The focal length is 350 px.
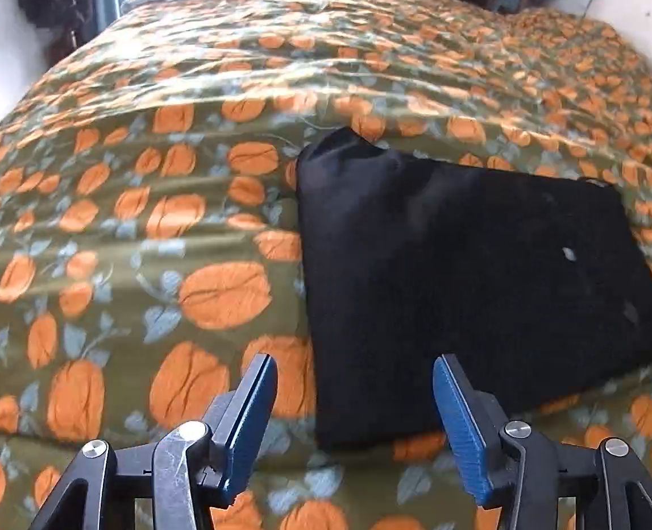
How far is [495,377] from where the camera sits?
162 millimetres

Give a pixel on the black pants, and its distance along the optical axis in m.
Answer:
(461, 282), 0.193 m

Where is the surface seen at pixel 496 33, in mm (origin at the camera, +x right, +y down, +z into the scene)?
(479, -683, 767)

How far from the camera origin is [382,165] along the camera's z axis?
0.838 ft

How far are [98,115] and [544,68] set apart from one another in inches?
35.67

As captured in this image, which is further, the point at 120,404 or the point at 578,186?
the point at 578,186

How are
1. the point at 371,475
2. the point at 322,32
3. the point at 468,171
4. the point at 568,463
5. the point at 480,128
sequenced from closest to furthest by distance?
the point at 568,463, the point at 371,475, the point at 468,171, the point at 480,128, the point at 322,32

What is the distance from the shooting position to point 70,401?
0.16 m

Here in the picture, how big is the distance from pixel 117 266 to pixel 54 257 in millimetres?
74

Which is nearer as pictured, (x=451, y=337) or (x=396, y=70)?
(x=451, y=337)

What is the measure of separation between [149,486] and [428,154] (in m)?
0.34

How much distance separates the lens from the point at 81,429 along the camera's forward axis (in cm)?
14.8

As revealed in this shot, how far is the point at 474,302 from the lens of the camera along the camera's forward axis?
0.610 feet

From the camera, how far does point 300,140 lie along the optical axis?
12.34 inches

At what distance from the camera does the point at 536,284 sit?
0.20m

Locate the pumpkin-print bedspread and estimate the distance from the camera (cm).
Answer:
[131, 235], 23.9 cm

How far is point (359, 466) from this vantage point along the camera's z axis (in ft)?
0.52

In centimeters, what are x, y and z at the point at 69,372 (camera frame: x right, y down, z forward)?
(-16.1, 6.5, 16.7)

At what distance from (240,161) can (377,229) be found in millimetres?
153
